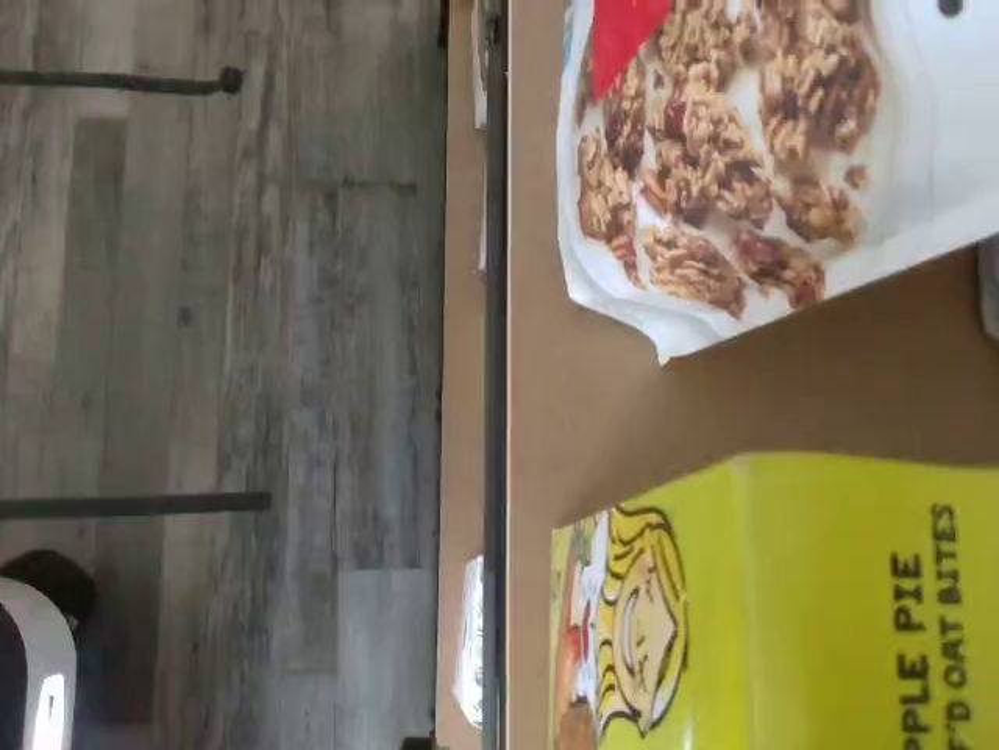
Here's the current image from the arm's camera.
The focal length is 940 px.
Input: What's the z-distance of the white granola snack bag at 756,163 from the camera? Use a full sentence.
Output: In camera coordinates, the white granola snack bag at 756,163 has a depth of 18.9 centimetres.
